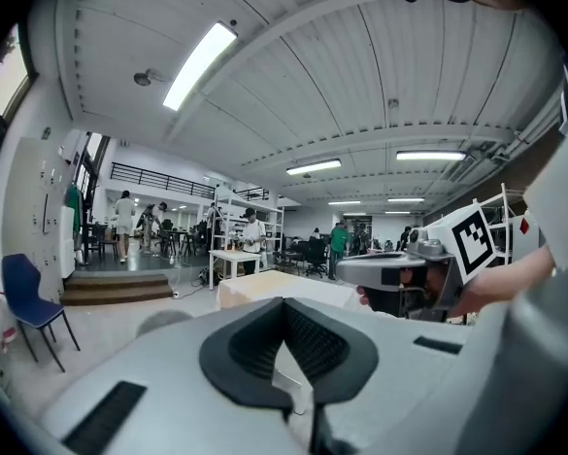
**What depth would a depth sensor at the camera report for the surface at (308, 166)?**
2.78 metres

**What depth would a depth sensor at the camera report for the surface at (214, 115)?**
1.78 metres

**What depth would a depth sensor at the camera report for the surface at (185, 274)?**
2.69 metres

